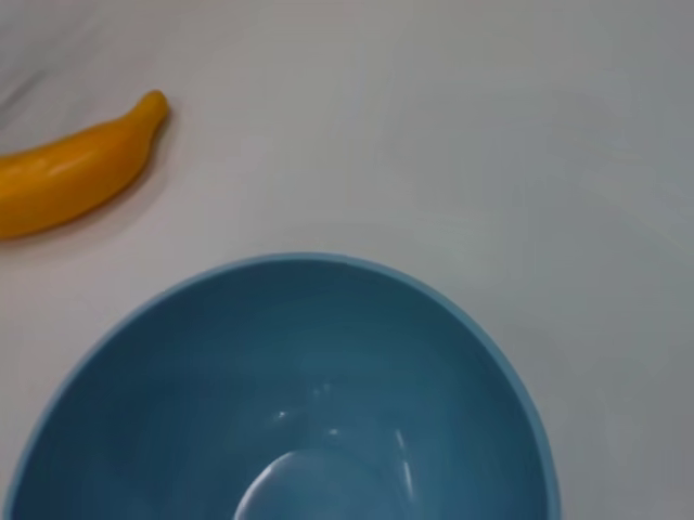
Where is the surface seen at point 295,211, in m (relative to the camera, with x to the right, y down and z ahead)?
(-0.027, -0.023, 0.305)

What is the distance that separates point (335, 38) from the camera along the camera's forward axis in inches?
14.54

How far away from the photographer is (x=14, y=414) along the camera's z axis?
10.69 inches

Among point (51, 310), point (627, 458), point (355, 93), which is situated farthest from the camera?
point (355, 93)

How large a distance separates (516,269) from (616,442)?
2.98 inches

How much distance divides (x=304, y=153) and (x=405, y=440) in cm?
15.8

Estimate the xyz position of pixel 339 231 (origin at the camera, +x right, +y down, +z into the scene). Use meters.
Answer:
(-0.006, -0.014, 0.294)

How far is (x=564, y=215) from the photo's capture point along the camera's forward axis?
0.909 feet

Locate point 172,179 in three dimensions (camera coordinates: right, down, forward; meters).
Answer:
(-0.091, -0.041, 0.331)

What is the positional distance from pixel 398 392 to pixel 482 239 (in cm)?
8.5

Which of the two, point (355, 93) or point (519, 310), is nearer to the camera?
point (519, 310)

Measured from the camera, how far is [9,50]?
42.2 centimetres

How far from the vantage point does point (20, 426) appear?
0.268 metres

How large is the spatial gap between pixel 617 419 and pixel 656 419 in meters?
0.012

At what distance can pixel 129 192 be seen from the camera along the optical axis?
1.087 feet

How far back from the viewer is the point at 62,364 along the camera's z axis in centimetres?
28.1

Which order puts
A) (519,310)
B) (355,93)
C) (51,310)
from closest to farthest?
(519,310), (51,310), (355,93)

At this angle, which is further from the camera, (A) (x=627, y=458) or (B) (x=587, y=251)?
(B) (x=587, y=251)

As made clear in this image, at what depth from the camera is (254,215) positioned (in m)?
0.308

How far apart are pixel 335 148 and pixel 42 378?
166mm

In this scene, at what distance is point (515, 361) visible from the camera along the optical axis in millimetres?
245

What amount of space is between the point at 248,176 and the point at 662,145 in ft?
0.619

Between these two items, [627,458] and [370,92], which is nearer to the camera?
[627,458]
